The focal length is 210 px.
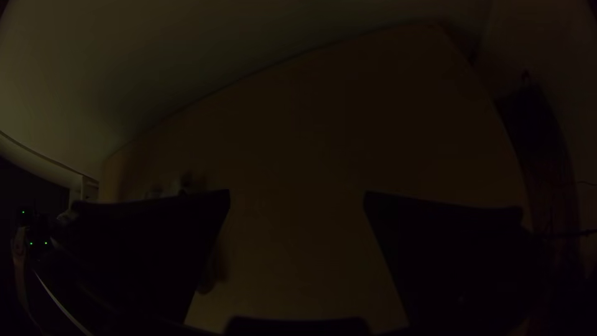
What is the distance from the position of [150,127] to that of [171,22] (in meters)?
0.362

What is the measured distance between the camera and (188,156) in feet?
1.348

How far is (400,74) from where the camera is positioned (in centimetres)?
31.3

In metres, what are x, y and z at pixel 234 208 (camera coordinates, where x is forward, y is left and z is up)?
(0.329, 0.104, -0.110)

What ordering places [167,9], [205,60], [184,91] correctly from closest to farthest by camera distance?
[167,9] < [205,60] < [184,91]

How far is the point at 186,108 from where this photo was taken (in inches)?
18.66

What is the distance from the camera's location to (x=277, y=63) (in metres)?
0.434

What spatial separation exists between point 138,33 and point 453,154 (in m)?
0.558

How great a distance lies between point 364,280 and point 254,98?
35.9 centimetres

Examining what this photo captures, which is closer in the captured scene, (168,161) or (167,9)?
(167,9)

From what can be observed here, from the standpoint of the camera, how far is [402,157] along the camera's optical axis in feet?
0.887

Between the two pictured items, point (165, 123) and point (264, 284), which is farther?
point (165, 123)

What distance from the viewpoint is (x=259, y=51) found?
15.88 inches

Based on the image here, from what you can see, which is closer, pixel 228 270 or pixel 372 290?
pixel 372 290

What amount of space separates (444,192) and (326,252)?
7.09 inches

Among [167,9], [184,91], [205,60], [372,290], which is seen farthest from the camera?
[184,91]

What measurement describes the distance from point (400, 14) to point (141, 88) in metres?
0.606

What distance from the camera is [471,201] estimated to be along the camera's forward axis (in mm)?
210

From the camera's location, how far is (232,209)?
0.329m

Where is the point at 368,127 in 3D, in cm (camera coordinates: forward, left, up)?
(30.2, -10.4, 2.2)

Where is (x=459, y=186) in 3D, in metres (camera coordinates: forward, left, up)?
(0.225, -0.221, -0.060)

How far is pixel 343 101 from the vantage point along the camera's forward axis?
33.2 centimetres

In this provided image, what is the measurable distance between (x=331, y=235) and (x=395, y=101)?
219 millimetres
